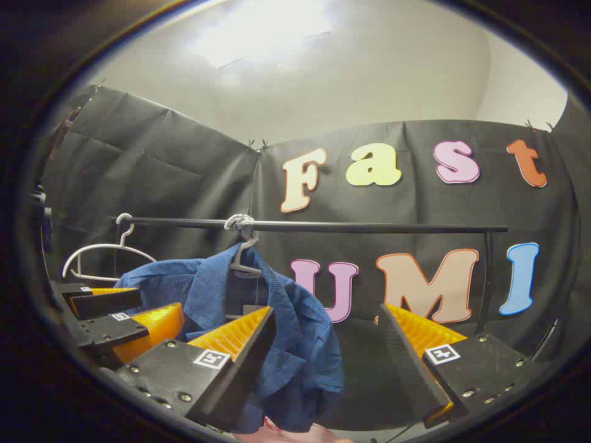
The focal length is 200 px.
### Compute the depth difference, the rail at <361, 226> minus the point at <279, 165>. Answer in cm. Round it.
-80 cm

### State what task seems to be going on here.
A gripper seems to be handling a blue garment on a hanger at a clothes rack.

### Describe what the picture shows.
A fisheye view shows black and orange gripper fingers in front of a blue garment on a hanger, with a black rod and colorful letters on a black backdrop behind it.

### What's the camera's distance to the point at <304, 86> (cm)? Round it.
98 cm

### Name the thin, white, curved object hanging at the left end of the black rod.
A clothes hanger

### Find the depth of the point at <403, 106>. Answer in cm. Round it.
79 cm

